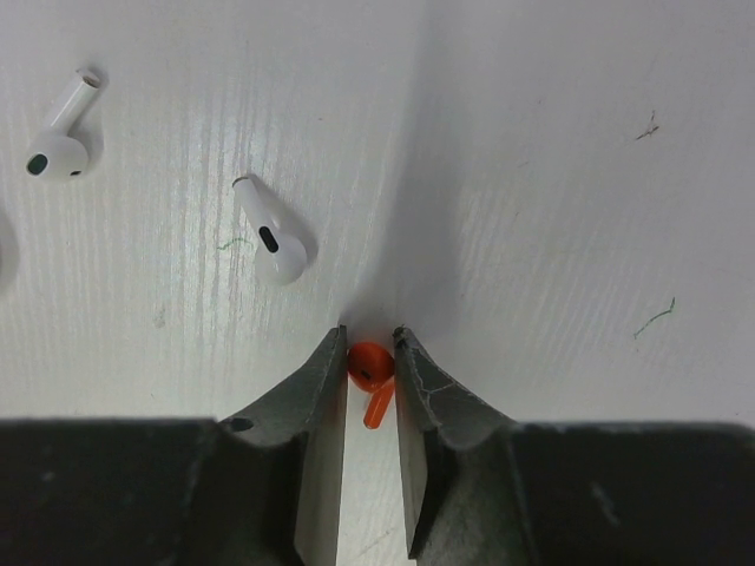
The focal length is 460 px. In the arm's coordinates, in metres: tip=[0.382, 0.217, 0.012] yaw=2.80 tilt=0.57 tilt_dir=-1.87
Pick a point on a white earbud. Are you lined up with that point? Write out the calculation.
White earbud: pixel (59, 158)
Where the gripper would land: (371, 336)
Offset right in the image: about -0.083 m
Offset up in the image: about 0.057 m
Image right, in the arm's axes = (cos(yaw), sin(yaw)) = (cos(2.80), sin(2.80)) = (-0.942, 0.335)
Image up, in the arm's axes = (-sin(yaw), cos(yaw)) = (-0.335, -0.942)
Move = offset right * image right + offset up * image up = -0.083 * (-0.942, 0.335) + 0.057 * (-0.335, -0.942) = (0.059, -0.081) m
New position = tip + move = (0.382, 0.217) + (0.059, -0.081) = (0.441, 0.136) m
Distance to move = sqrt(0.059^2 + (-0.081)^2) = 0.100 m
Lined up (within 0.02 m)? 0.100 >= 0.02, so no
